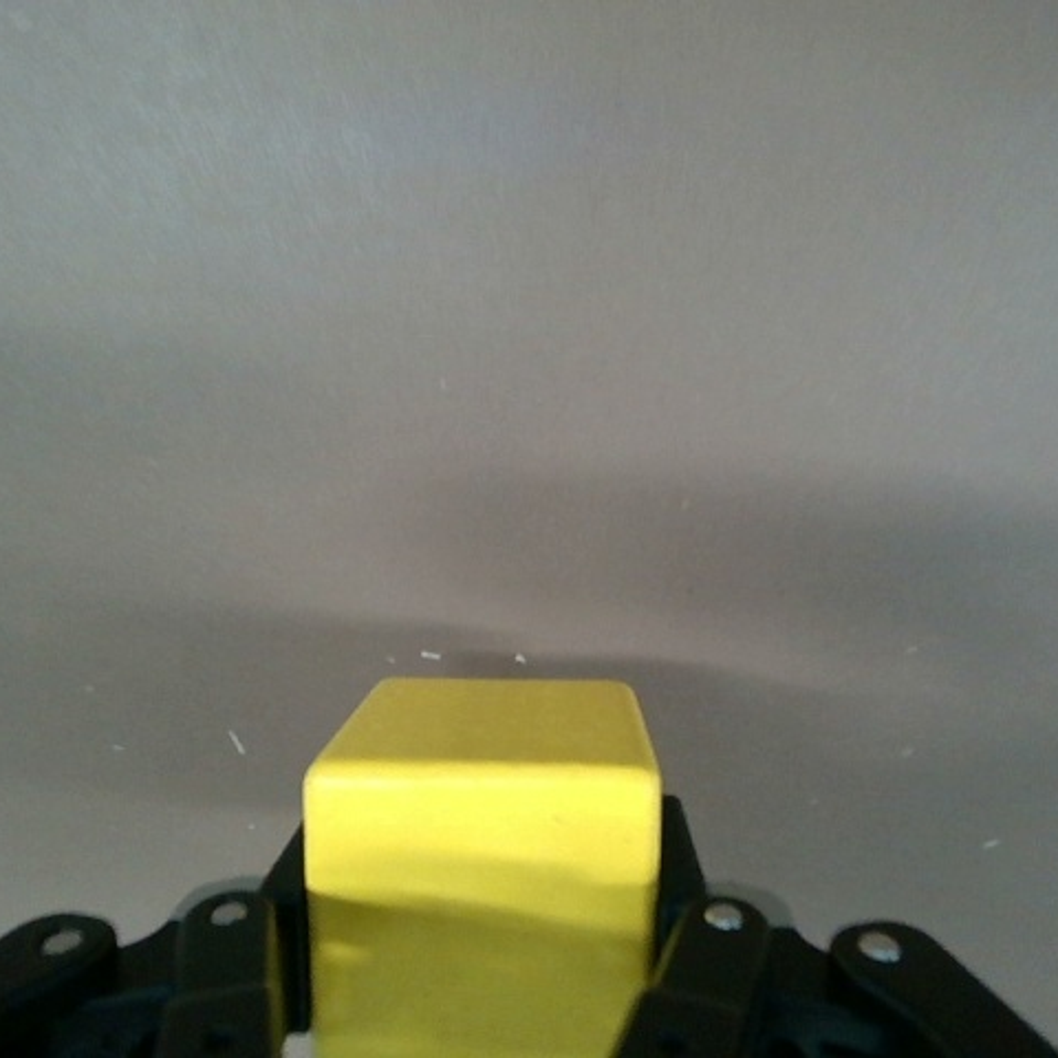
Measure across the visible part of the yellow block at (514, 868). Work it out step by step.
Actual span ~ 4.9 cm
Edge pixels: (307, 868), (655, 868)
Apparent span = 655 - 307 = 348 px
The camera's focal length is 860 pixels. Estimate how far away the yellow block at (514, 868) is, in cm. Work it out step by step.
Depth = focal length * actual span / apparent span = 860 * 4.9 / 348 = 12.1 cm
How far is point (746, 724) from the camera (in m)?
0.211
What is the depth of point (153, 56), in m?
0.176
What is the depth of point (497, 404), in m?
0.193
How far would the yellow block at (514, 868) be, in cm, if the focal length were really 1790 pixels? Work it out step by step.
Depth = focal length * actual span / apparent span = 1790 * 4.9 / 348 = 25.2 cm
